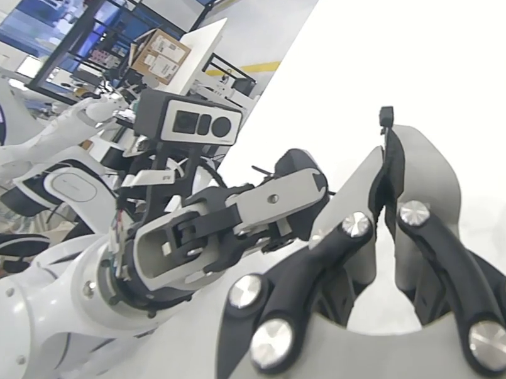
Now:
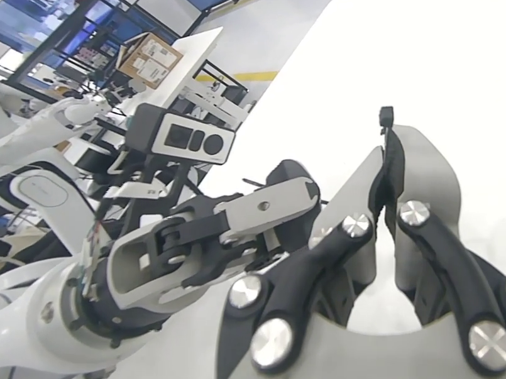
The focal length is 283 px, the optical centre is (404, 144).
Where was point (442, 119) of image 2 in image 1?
[445, 92]
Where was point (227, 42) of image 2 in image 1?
[232, 35]
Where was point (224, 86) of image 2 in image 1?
[232, 79]
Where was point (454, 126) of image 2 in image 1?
[457, 98]
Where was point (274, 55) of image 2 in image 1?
[279, 45]
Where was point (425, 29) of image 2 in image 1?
[425, 4]
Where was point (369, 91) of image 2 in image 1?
[373, 70]
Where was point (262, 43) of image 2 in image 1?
[266, 33]
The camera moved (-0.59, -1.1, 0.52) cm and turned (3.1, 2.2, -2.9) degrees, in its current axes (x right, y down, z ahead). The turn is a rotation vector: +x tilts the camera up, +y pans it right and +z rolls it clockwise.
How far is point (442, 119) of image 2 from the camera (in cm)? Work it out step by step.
In image 1: (445, 92)
Lens distortion: small
Corrected for the turn = (445, 92) rotated by (-3.1, -2.2, 2.9) degrees = (436, 110)
Parallax in y = 110 - 119 = -9 px, too small to triangulate
Depth: about 31.3 cm
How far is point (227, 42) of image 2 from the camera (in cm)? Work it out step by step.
In image 1: (232, 35)
Lens distortion: small
Corrected for the turn = (232, 35) rotated by (-3.1, -2.2, 2.9) degrees = (226, 41)
Parallax in x = 226 - 227 = -1 px, too small to triangulate
Depth: about 324.2 cm
